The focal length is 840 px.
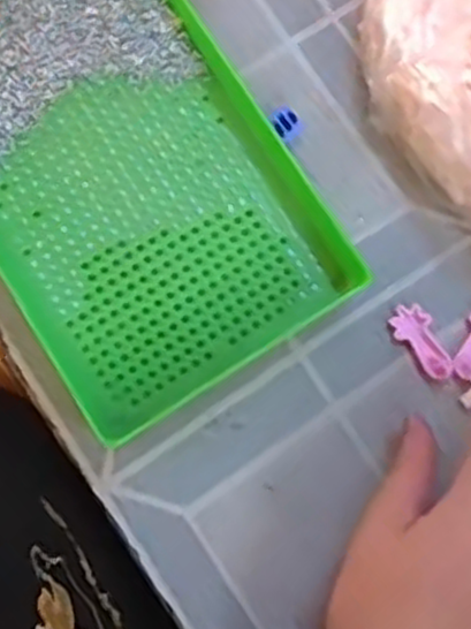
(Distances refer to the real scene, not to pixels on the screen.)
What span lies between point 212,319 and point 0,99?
15.4 centimetres

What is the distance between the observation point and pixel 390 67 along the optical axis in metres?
0.408

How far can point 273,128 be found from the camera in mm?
424

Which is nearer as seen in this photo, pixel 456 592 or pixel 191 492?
pixel 456 592

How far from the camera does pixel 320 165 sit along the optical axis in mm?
441

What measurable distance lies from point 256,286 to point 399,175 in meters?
0.098

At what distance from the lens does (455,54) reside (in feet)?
1.304

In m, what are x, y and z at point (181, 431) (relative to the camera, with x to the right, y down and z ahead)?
(-0.027, 0.057, 0.425)

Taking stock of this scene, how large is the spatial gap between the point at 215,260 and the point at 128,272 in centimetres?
4.4

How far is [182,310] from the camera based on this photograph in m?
0.419

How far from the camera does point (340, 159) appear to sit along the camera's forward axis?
445 millimetres

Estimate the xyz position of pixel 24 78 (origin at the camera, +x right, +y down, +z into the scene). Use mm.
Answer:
(-107, -119, 413)

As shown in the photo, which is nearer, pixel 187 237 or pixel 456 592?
pixel 456 592

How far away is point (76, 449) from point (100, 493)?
2.4cm

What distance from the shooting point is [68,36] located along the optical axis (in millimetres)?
415

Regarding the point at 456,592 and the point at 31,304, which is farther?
the point at 31,304

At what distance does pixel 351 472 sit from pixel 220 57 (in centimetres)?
21.9

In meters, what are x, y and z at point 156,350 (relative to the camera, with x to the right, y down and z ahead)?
(-0.039, 0.018, 0.416)

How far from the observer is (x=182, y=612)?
1.357ft

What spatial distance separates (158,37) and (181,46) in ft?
0.042

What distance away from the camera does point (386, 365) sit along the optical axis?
1.429ft
